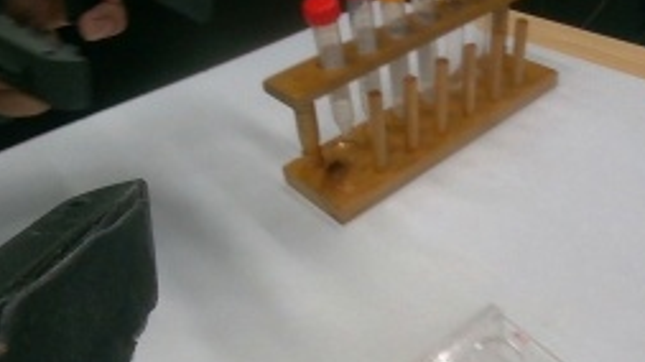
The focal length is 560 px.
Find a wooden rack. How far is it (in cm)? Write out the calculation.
Pixel: (345, 172)
Opposite edges: (384, 30), (443, 160)
Apparent size = sqrt((443 - 384)**2 + (160 - 30)**2) = 143 px
Physical size ~ 10.1 cm
Distance from the camera = focal length * physical size / apparent size = 560 * 10.1 / 143 = 39.6 cm
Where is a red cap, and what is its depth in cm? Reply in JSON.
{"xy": [319, 6], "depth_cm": 32.3}
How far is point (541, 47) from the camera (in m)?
0.540
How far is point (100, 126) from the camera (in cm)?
49.8
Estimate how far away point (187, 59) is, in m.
1.273
